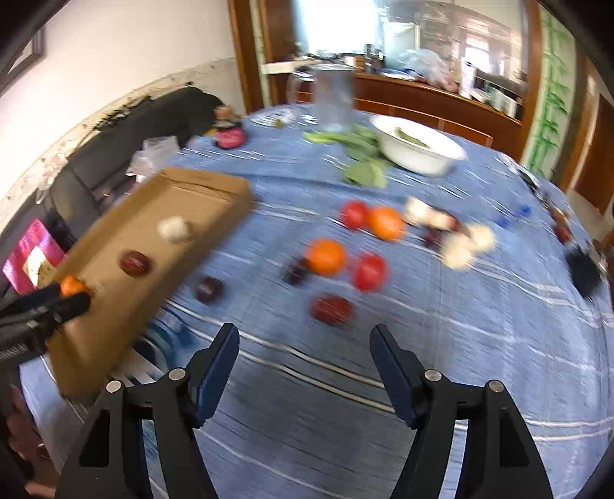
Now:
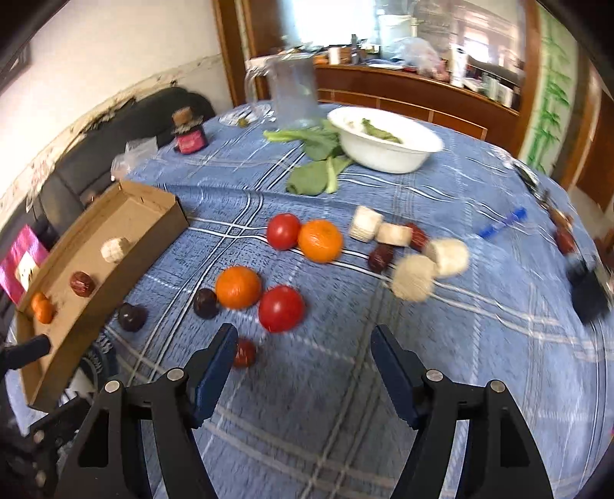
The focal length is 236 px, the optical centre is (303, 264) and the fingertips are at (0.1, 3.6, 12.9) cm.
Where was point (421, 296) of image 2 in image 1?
[464, 267]
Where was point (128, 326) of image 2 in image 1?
[208, 298]
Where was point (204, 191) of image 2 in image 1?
[261, 181]
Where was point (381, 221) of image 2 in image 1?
[427, 210]
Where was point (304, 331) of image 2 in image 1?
[386, 291]
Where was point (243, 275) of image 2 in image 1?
[336, 246]
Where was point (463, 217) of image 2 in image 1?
[483, 211]
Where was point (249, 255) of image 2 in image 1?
[326, 234]
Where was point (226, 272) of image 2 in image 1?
[322, 243]
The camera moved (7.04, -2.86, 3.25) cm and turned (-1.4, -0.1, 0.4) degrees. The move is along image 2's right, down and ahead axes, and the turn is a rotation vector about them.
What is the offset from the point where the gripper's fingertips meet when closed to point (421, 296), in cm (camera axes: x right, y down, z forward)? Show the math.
Match in image 1: (464, 267)
Lens distortion: too large to triangulate
Depth by eye ≈ 15.8 cm
Right of the camera ≈ 8.8 cm
Down from the camera ≈ 2.4 cm
From the fingertips = (right, down, depth) − fingertips = (8.8, 2.4, 15.8) − (0.1, 3.6, 12.9) = (8.7, -1.2, 2.9) cm
Would the fingertips close on that exact spot? no
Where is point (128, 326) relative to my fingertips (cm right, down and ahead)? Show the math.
Match in image 1: (208, 298)
Lens distortion: too large to triangulate
Depth by eye ≈ 15.8 cm
Right of the camera ≈ -15.2 cm
Down from the camera ≈ 5.4 cm
From the fingertips = (right, down, depth) − fingertips = (-15.2, 5.4, 15.8) − (0.1, 3.6, 12.9) = (-15.3, 1.8, 2.9) cm
Would the fingertips close on that exact spot? no
